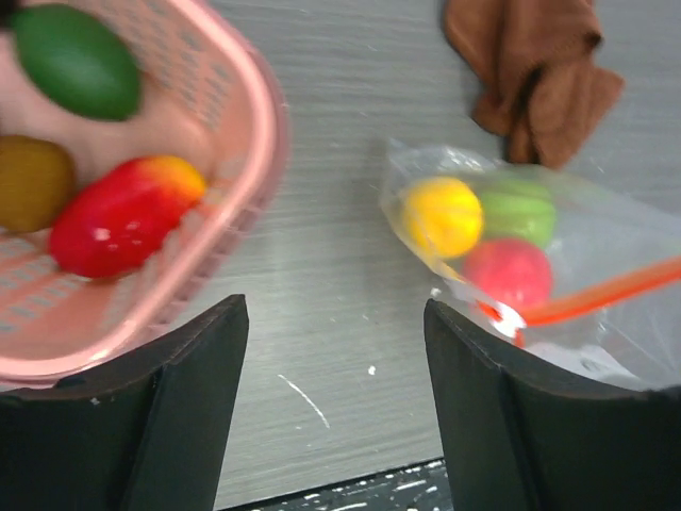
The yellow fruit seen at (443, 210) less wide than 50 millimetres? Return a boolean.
False
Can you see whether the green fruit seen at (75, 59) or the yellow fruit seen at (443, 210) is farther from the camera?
The yellow fruit.
